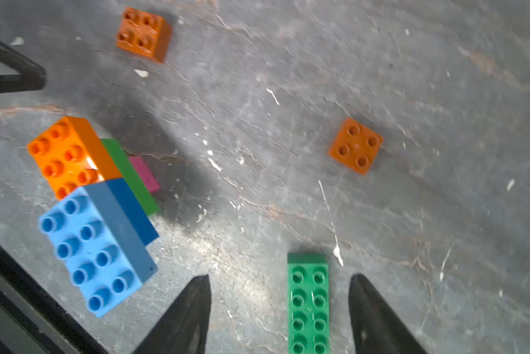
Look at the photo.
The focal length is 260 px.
If a reach ended at the green brick near (x=307, y=265) instead of the light blue brick near (x=89, y=230), which way must the arm go to fix it, left or right?
A) left
B) right
A) left
If you tore the picture into two strips with a vertical tear separating the orange brick near (x=68, y=152) from the green brick near (x=307, y=265), which strip would the green brick near (x=307, y=265) be on, the right or left strip?
A) right
B) left
A) right
Which side should I shove the orange brick near (x=68, y=152) from, right or left, so it slides out of the frame across the more distant side edge?
A) right
B) left
B) left
Suppose the picture were reflected as in a mirror. Where would the gripper sit relative to the light blue brick near (x=89, y=230), right or left?
A) left
B) right
A) left
A curtain is lowered over the photo from its top edge. Which of the light blue brick near (x=89, y=230) or the orange brick near (x=68, y=152) gets covered first?
A) the light blue brick
B) the orange brick
B) the orange brick
If a printer prints this photo starting from its bottom edge, which of the orange brick near (x=68, y=152) or the light blue brick near (x=89, y=230) gets printed first?
A) the orange brick
B) the light blue brick
B) the light blue brick
